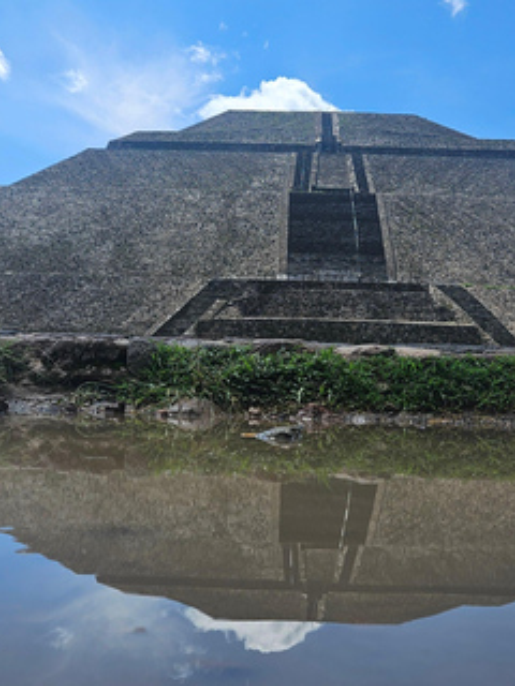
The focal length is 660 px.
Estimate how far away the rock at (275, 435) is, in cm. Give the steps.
Edges: (253, 438), (302, 433)
Real span ≈ 38.0 cm
Apparent span = √((302 − 253)² + (438 − 433)²) = 49 px
Distance from the camera = focal length × real span ÷ apparent span = 660 × 38.0 ÷ 49 = 511.8 cm
